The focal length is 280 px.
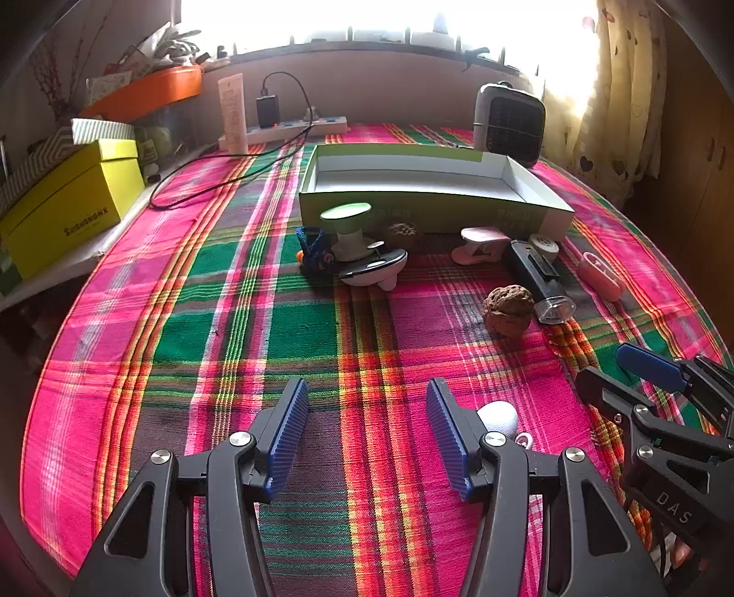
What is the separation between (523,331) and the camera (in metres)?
0.138

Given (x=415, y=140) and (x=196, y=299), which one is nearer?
(x=196, y=299)

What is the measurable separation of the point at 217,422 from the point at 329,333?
0.075 metres

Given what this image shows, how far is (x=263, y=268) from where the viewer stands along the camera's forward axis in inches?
7.28

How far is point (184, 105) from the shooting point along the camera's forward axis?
0.381 meters

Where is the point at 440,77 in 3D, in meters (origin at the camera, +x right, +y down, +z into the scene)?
(0.184, -0.585, 0.509)

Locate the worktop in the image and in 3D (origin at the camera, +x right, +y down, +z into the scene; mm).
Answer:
(137, 321), at (-162, 7, 151)

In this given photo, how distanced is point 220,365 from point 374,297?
0.095 meters

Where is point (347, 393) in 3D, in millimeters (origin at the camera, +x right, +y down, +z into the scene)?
(-9, 37, 126)

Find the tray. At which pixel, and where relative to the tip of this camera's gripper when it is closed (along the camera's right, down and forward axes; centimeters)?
[426, 202], offset (4.3, -11.4, 6.1)

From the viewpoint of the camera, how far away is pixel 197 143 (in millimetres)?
505

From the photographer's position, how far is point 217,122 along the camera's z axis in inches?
19.55

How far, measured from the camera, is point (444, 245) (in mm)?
204

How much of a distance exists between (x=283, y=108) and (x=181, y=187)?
37.8 cm

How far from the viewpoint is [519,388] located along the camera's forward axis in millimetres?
126

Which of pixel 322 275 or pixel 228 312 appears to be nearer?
pixel 228 312

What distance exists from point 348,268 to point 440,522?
0.441ft

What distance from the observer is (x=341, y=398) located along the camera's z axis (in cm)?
12.4

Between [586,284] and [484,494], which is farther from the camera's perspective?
[586,284]
